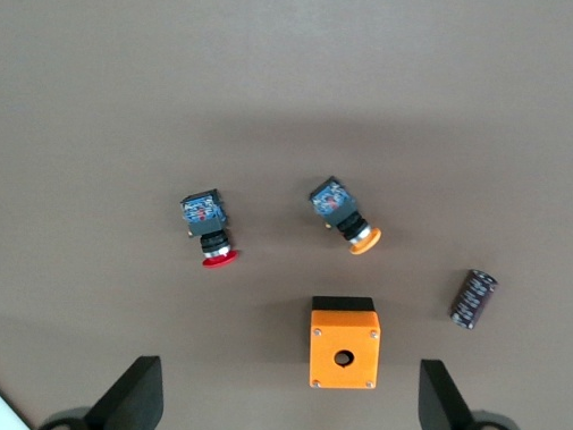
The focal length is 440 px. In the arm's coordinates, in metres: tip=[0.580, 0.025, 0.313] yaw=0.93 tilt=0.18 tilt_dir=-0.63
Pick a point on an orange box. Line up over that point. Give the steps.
Orange box: at (345, 322)
Where the gripper would land: (309, 181)
Error right in the image ≈ 0.035 m
Error up in the image ≈ -0.139 m
Image right, in the arm's axes = (cos(yaw), sin(yaw)) = (cos(0.93), sin(0.93)) = (0.598, 0.802)
Image up, in the arm's axes = (-sin(yaw), cos(yaw)) = (-0.802, 0.598)
Move = error right × image right + error up × image up = 0.035 × (0.598, 0.802) + (-0.139) × (-0.802, 0.598) = (0.132, -0.055) m
Target = tip + move = (0.580, 0.025) + (0.132, -0.055) = (0.712, -0.030) m
Distance to move = √(0.132² + (-0.055)²) = 0.143 m
Lined up to begin with (within 0.02 m)? 0.143 ≥ 0.02, so no
